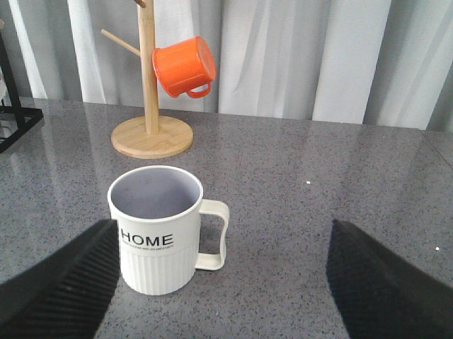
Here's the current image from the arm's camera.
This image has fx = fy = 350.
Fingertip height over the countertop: 201 mm
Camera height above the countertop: 290 mm
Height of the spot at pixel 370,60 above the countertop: 125 mm
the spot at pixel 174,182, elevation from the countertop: 82 mm
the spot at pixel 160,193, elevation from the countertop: 66 mm
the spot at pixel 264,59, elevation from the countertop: 115 mm
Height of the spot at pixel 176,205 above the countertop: 51 mm
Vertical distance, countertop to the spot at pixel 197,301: 0 mm
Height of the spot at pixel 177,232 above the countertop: 80 mm
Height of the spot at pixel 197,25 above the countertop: 160 mm
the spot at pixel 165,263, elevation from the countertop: 45 mm
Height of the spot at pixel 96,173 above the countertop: 0 mm
